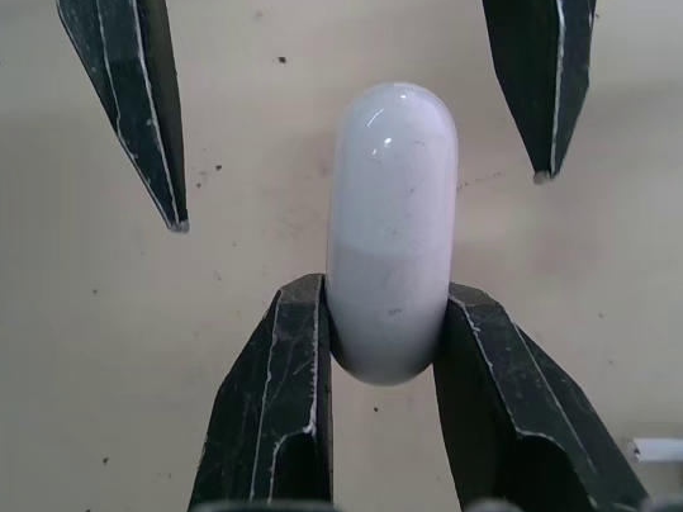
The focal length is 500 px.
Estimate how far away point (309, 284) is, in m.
0.088
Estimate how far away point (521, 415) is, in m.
0.060
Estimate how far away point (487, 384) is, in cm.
6.5
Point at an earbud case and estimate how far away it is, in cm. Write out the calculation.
Location: (392, 216)
Endpoints: (379, 384), (402, 82)
Size in the image = √((402 − 379)² + (384 − 82)²) = 303 px
Physical size ≈ 5.0 cm
Distance from the camera = focal length × physical size / size in the image = 500 × 5.0 / 303 = 8.3 cm
